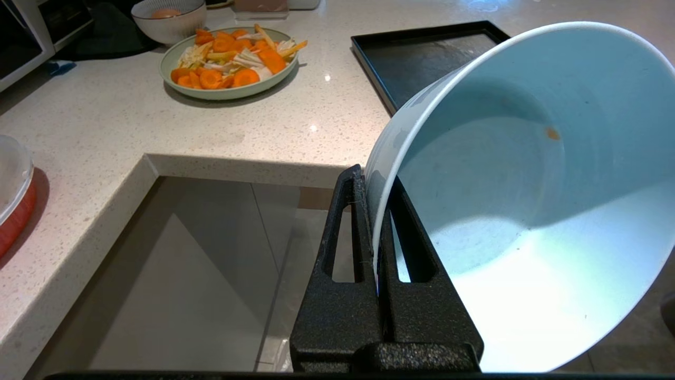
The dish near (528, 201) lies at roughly 21.9 centimetres from the camera.
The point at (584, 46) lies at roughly 13.3 centimetres from the camera.
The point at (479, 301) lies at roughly 20.8 centimetres from the camera.
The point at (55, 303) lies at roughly 29.4 centimetres from the camera.
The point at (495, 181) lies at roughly 21.8 centimetres from the camera.
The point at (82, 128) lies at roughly 43.0 centimetres from the camera.
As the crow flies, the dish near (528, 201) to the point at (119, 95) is 51.9 centimetres.
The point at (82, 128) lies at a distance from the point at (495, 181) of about 47.6 centimetres.
